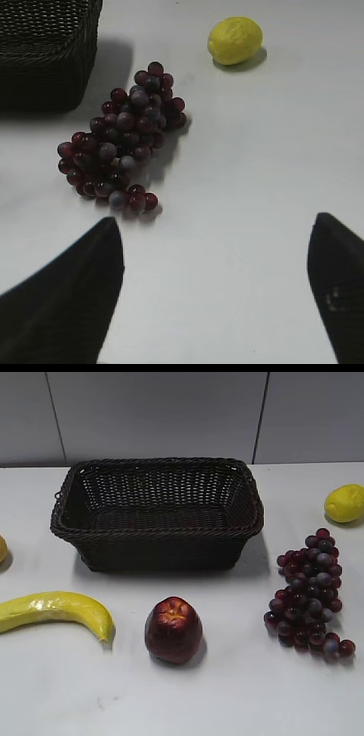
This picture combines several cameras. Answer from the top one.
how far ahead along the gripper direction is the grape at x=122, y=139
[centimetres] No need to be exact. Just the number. 27
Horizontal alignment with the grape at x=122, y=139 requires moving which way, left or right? left
